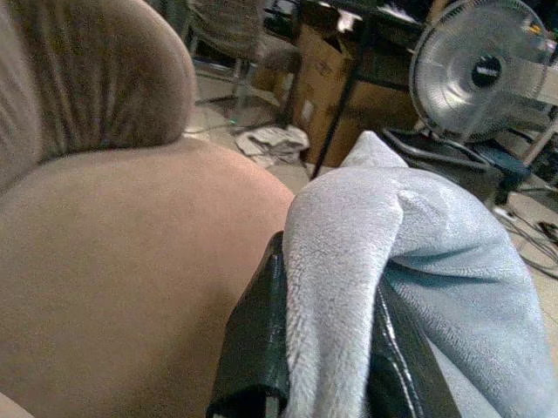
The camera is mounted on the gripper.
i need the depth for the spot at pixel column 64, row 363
34.4 centimetres
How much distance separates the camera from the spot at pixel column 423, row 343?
6.2 centimetres
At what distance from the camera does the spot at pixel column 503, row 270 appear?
10.6 centimetres
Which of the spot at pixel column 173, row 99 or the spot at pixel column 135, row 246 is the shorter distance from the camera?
The spot at pixel column 135, row 246
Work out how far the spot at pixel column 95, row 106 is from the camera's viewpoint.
65.1 centimetres
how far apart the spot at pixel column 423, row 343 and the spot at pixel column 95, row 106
72.2 centimetres
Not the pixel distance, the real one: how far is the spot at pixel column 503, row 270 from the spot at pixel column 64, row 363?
38.5 centimetres
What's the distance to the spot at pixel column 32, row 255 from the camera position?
43.4 centimetres
